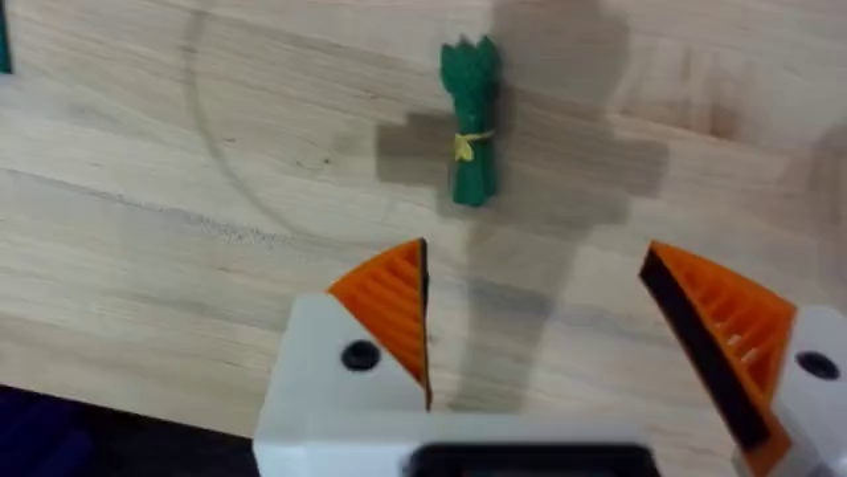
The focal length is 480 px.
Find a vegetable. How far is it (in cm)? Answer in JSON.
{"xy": [473, 122], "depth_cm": 29.2}
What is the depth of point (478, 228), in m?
0.34
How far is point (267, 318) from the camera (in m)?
0.39
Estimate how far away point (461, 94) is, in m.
0.29
